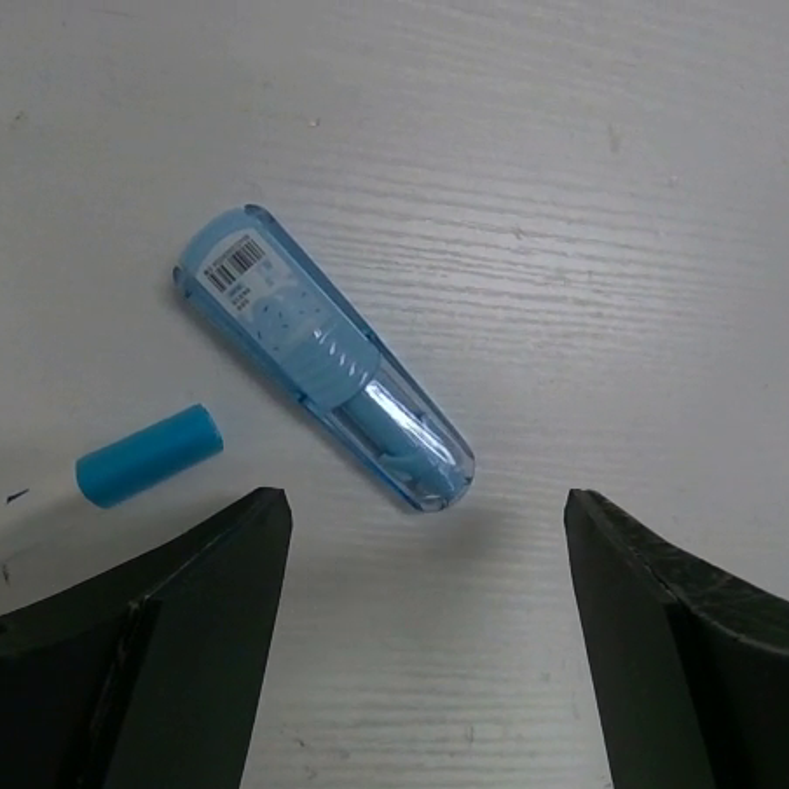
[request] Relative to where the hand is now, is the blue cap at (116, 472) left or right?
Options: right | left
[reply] left
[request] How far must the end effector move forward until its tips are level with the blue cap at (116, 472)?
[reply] 0.5 cm
